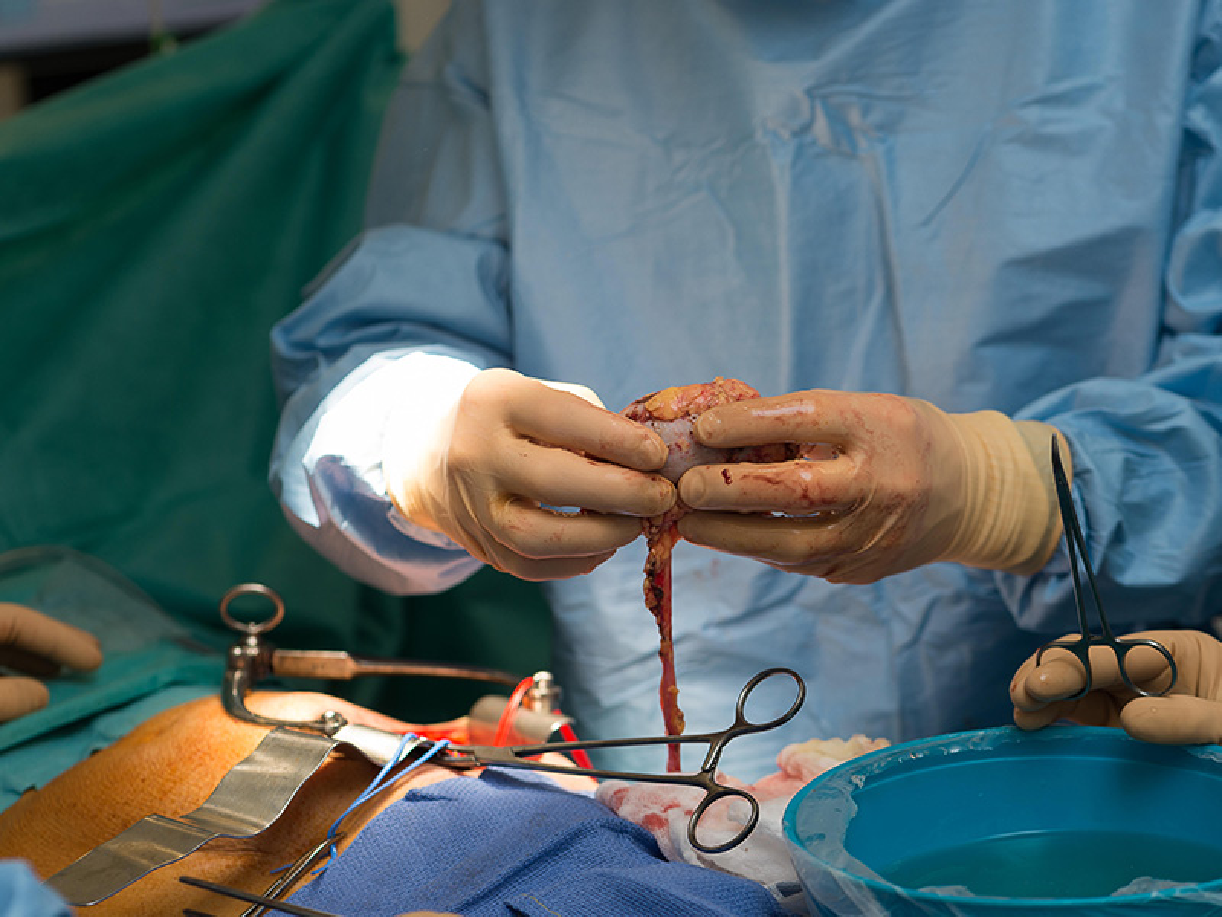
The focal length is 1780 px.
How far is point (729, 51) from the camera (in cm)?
111.8
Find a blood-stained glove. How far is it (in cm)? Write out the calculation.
Location: (874, 488)
Edges: (682, 479), (1054, 494)
Size in the image = √((1054 − 682)² + (494 − 479)²) = 372 px
Real size ≈ 19.0 cm
Distance = focal length × real size / size in the image = 1780 × 19.0 / 372 = 90.9 cm
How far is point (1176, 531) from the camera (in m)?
1.000
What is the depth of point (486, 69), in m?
1.181
